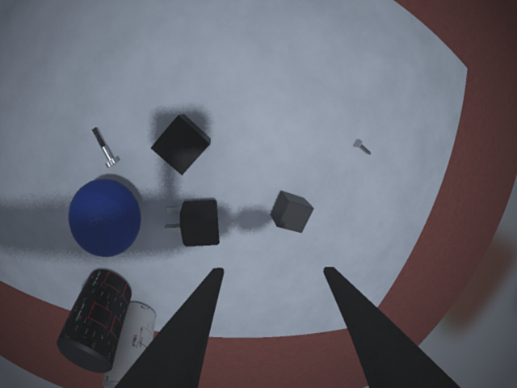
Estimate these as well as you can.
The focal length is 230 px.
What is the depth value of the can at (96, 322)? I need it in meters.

Depth: 0.165 metres.

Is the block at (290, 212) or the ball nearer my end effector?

I'd say the block.

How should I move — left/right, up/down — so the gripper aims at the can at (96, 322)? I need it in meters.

Roughly 0.177 metres left and 0.086 metres down.

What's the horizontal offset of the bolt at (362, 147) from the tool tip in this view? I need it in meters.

Something like 0.109 metres right.

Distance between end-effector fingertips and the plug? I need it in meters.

Around 0.087 metres, I'd say.

